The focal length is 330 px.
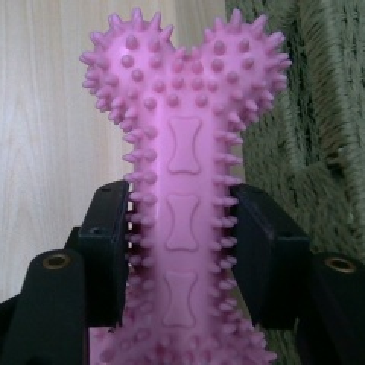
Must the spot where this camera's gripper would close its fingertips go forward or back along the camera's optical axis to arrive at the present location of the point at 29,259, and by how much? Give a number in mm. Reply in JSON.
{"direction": "forward", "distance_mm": 119}

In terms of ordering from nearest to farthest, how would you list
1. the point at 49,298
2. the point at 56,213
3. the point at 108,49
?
the point at 49,298 → the point at 108,49 → the point at 56,213

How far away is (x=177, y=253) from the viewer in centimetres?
7.5

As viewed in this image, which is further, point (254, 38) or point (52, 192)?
point (52, 192)

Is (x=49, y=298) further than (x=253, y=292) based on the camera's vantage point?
No

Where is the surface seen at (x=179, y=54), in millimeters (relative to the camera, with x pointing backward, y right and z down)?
(-77, -1, -30)

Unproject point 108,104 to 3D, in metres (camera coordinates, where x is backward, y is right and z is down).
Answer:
(-0.078, -0.018, -0.019)

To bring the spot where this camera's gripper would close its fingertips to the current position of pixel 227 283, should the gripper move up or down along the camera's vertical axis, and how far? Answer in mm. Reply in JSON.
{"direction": "down", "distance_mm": 17}

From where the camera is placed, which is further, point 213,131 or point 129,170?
point 129,170

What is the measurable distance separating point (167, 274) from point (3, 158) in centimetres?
21.7

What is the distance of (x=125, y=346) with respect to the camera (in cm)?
7.4

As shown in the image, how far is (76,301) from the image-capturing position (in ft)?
0.171

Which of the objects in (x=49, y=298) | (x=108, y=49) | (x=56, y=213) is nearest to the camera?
(x=49, y=298)

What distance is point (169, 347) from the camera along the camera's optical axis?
0.240 feet

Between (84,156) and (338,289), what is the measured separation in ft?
0.715

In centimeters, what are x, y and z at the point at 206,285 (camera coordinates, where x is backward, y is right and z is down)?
(-7.5, 0.5, 2.3)

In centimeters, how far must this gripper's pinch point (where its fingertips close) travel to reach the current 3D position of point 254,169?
15.7

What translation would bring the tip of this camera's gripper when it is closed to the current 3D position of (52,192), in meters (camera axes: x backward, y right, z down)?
(-0.128, -0.094, 0.001)

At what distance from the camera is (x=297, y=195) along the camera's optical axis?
0.256 meters

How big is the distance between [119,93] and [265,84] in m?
0.034

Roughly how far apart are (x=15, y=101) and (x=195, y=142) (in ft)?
0.737

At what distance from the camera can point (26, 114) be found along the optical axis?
0.247 metres

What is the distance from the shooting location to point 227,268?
3.07 inches

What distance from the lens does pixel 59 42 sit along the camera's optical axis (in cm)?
26.1

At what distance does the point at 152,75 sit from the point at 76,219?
18.7cm

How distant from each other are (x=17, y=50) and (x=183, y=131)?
0.243m

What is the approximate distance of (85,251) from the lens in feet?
0.215
